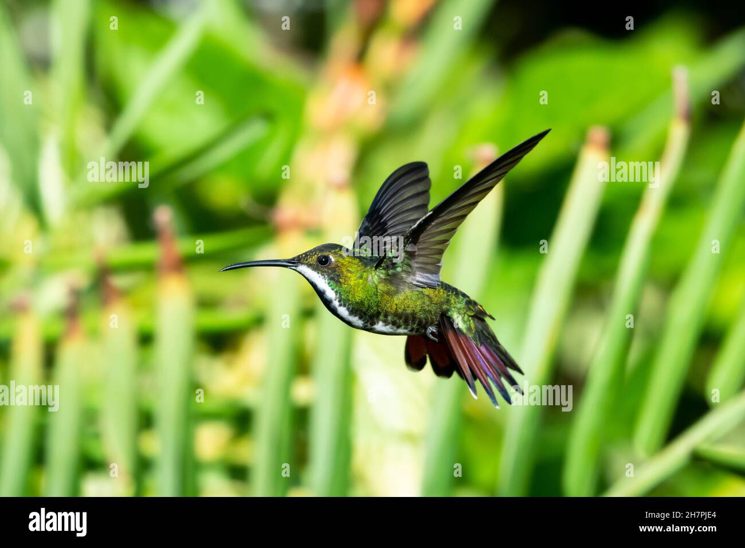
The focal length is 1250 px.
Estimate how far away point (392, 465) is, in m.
0.780
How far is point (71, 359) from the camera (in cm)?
65.8
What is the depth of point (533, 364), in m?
0.626
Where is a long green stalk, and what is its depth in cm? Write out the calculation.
Location: (619, 312)
Edge pixels: (571, 493), (682, 73)
Size in the image = sqrt((682 - 571)**2 + (493 - 73)**2) = 434 px
Physical size ~ 22.0 cm
Depth = focal length * physical size / size in the image = 1250 * 22.0 / 434 = 63.4 cm
